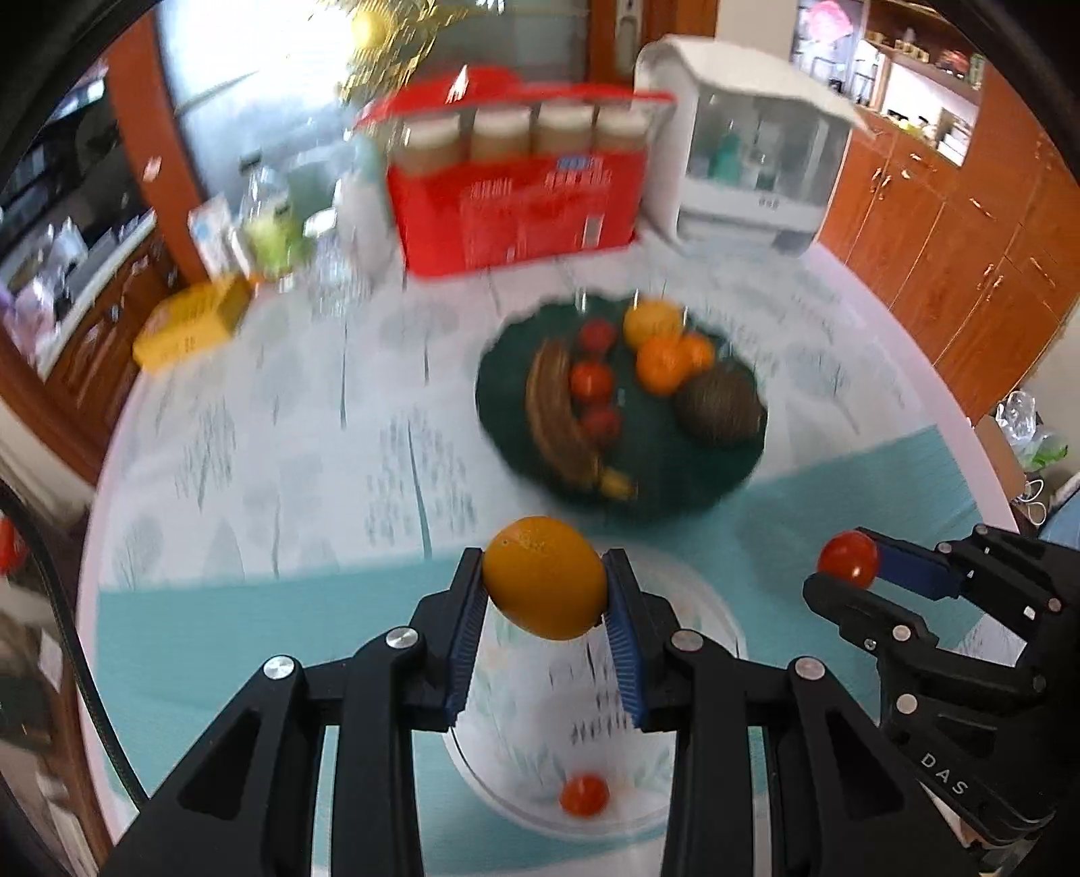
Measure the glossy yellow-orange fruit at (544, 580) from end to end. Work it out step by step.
Real size ≈ 2.9 cm
Edges: (507, 618), (585, 540)
Size in the image = √((585 - 507)² + (618 - 540)²) = 110 px
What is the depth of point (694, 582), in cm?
26.1
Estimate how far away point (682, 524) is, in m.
0.28
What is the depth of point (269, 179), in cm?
35.0
